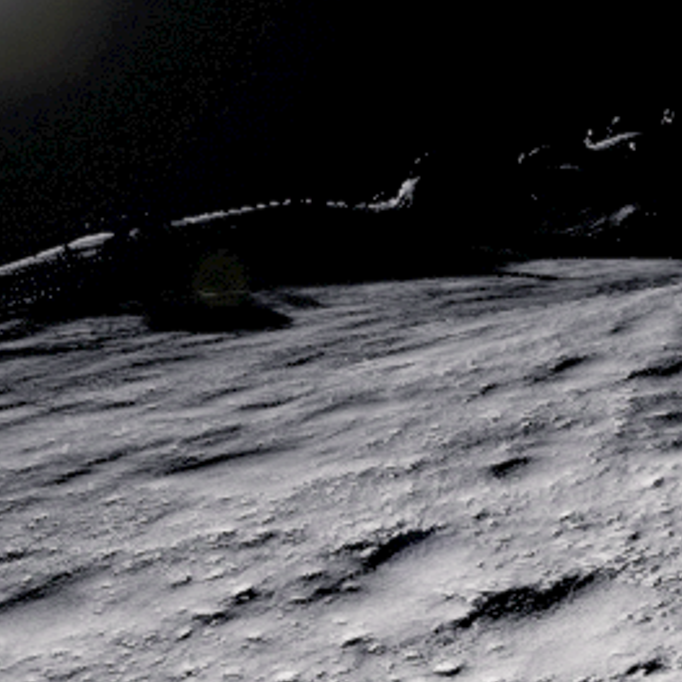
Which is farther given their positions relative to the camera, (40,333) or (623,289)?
(40,333)

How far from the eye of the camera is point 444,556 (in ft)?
13.8

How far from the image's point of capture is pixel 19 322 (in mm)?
17974

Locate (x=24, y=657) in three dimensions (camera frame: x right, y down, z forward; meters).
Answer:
(-1.57, 1.58, 3.94)

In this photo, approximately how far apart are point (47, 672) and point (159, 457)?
3.96 metres

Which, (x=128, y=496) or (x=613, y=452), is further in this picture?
(x=128, y=496)

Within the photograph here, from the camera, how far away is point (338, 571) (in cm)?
426

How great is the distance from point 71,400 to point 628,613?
29.4 ft

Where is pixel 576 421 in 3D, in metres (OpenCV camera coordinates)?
(1.73, 0.62, 6.17)

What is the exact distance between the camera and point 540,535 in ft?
13.9

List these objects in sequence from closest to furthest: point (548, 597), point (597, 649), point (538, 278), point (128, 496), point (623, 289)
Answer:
1. point (597, 649)
2. point (548, 597)
3. point (128, 496)
4. point (623, 289)
5. point (538, 278)

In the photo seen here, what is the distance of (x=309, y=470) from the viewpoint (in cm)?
632

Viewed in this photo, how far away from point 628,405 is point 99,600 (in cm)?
405

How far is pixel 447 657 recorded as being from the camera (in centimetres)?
318

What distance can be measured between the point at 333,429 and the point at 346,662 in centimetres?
417

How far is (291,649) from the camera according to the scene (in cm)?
349

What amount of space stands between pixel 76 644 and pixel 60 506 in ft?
9.16

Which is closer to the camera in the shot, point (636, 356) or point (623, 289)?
point (636, 356)

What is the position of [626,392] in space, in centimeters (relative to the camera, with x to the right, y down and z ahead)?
(224, 44, 664)

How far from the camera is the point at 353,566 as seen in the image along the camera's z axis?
4.29m

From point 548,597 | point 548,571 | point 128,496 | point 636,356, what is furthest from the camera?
point 636,356

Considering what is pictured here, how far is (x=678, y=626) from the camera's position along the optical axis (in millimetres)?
3021

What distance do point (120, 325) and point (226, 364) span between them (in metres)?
5.50
